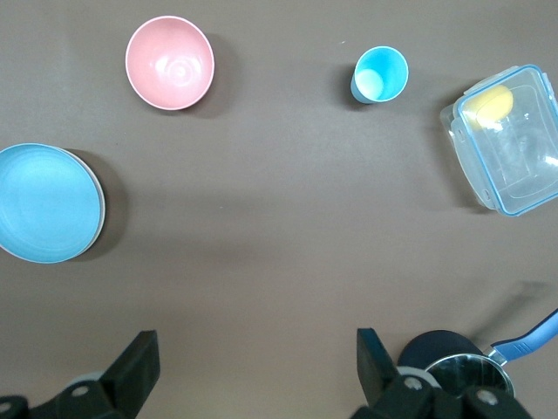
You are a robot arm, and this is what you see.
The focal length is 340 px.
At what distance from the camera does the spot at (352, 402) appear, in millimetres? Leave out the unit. 644
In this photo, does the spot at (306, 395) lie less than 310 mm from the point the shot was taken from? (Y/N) N.
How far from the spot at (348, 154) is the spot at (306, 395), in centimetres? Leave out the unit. 46.1
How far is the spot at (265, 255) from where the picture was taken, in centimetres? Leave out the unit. 60.1
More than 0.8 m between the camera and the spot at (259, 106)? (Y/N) N.
